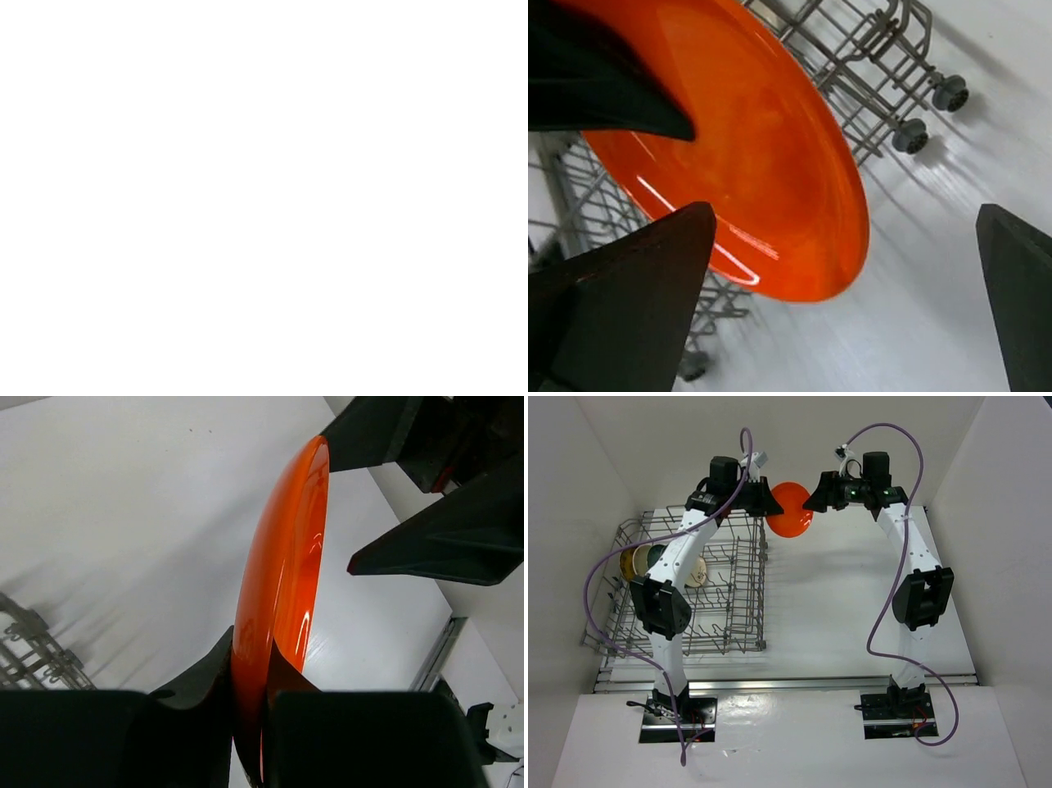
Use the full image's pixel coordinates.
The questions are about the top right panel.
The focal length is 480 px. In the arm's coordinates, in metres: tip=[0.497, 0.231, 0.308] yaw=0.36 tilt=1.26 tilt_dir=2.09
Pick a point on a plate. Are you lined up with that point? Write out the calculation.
Plate: at (730, 118)
Spot straight below the gripper: (843, 212)
Gap right in the image ≈ -0.045 m
Gap up in the image ≈ 0.038 m
Image right, in the arm's axes = (cos(yaw), sin(yaw)) = (cos(0.36), sin(0.36)) = (0.936, 0.352)
Image up, in the arm's axes = (-sin(yaw), cos(yaw)) = (-0.352, 0.936)
Move = gap right × image right + gap up × image up = -0.045 × (0.936, 0.352) + 0.038 × (-0.352, 0.936) = (-0.055, 0.020) m
Target = tip + move = (0.497, 0.231) + (-0.055, 0.020) = (0.442, 0.251) m
Length of the move = √((-0.055)² + 0.020²) = 0.059 m
Lined up (within 0.02 m)? 0.059 ≥ 0.02, so no
